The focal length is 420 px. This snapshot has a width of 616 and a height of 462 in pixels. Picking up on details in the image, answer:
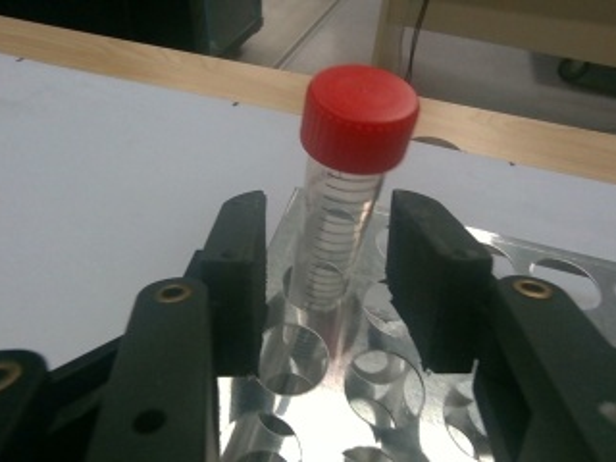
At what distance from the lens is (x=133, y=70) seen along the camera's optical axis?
0.383 metres

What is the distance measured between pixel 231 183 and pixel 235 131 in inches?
2.16

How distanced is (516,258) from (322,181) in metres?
0.079

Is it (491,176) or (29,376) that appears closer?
(29,376)

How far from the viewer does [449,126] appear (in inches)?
13.64

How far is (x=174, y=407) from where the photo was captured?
0.163 ft

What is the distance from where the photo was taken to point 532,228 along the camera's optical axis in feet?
0.795

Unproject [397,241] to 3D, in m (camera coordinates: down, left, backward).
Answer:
(0.002, -0.021, -0.098)

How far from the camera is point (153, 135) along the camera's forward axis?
11.13 inches

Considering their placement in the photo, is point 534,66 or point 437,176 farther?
point 534,66

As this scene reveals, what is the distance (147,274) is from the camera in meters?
0.206

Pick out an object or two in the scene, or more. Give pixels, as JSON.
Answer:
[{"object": "perforated metal rack", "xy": [566, 283]}, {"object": "red-capped clear plastic tube", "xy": [343, 210]}]

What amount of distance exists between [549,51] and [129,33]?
1.247 m

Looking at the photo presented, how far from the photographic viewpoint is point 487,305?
78mm

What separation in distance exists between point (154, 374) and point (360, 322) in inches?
2.59

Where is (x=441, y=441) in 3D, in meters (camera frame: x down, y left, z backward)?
(0.046, -0.029, -0.092)

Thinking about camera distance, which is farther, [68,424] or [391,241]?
[391,241]

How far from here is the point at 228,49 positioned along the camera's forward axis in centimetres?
164.2
